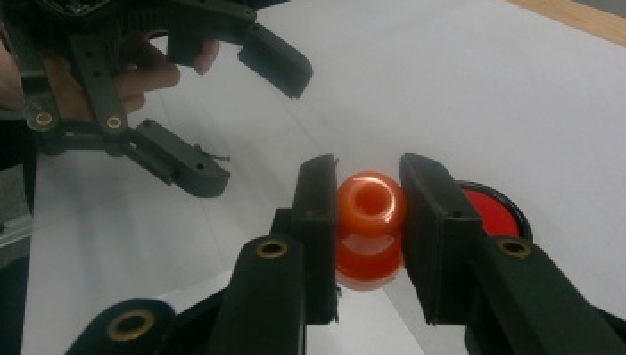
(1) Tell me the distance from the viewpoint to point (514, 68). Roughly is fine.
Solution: 33 centimetres
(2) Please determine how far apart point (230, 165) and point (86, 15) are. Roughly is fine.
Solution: 15 centimetres
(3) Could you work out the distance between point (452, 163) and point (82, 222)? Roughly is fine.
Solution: 25 centimetres
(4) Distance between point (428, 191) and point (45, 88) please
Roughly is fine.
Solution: 15 centimetres
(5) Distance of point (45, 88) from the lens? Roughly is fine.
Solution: 15 centimetres
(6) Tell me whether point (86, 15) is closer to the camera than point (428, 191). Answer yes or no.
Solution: no
